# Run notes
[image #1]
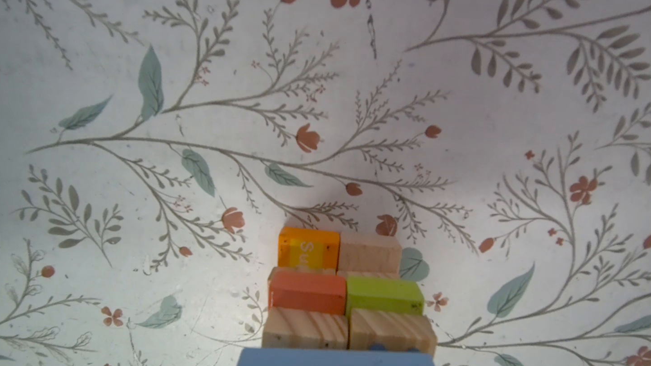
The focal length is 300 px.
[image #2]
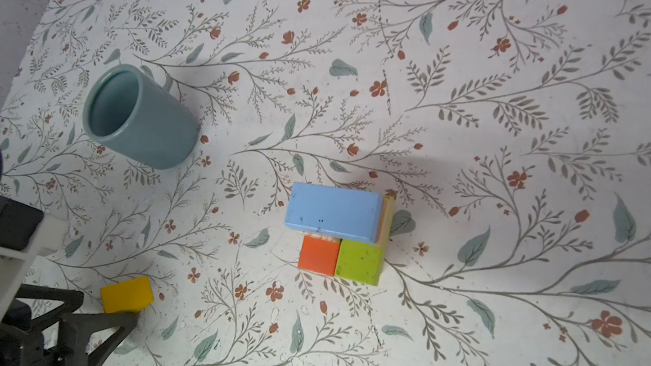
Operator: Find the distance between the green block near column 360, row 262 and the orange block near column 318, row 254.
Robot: Roughly 3.2 cm.
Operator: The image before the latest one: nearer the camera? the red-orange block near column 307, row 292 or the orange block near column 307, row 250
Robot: The red-orange block.
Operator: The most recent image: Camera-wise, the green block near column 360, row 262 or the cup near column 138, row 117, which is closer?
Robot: The green block, by the look of it.
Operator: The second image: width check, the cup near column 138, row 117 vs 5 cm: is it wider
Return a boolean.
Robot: true
